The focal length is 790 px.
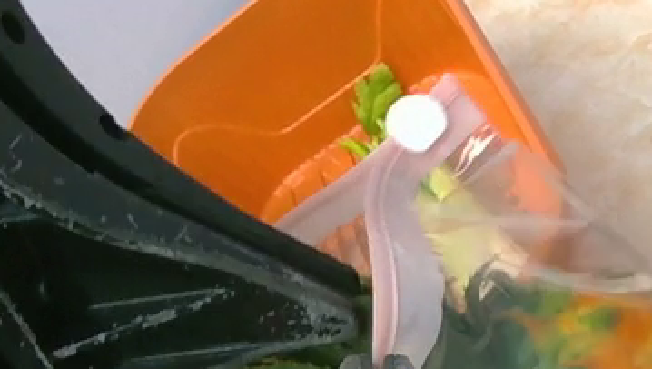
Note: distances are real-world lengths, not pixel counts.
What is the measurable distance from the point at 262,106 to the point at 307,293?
0.477 meters

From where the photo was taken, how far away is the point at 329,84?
2.188ft

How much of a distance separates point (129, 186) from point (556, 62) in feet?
1.630

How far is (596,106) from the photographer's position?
1.890 feet

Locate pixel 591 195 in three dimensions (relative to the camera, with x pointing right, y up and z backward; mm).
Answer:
(184, -7, -530)

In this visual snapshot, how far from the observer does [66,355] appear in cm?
19.6

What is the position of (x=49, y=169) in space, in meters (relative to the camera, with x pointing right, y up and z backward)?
(-0.059, 0.003, -0.176)

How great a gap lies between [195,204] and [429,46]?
1.486ft

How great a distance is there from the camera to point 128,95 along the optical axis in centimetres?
93.6

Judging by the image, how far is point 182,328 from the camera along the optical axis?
20.3 centimetres

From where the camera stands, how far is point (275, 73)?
0.651 meters

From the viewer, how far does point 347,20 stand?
63.3 centimetres

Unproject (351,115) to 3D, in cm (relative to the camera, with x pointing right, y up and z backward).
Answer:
(2.4, 5.8, -68.3)

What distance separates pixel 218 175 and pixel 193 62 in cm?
9.4

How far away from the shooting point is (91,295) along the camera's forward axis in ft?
0.644

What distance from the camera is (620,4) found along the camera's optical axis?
2.042 ft
